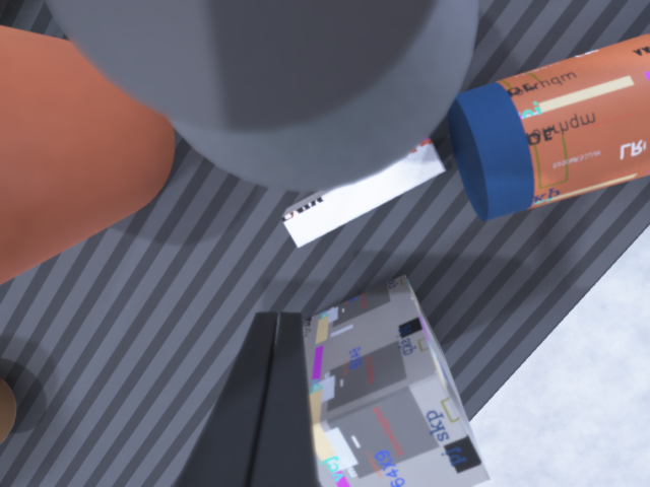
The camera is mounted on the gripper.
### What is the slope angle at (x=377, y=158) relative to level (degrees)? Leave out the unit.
66

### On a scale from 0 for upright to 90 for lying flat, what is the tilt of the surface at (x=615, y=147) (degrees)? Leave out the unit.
74

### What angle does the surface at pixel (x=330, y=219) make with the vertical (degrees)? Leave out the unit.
90

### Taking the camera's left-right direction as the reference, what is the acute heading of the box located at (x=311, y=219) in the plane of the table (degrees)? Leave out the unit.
29

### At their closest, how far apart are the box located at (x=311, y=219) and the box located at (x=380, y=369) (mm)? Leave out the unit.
34

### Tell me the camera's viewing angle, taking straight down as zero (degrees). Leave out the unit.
16

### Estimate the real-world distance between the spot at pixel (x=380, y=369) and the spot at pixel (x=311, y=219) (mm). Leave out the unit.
65

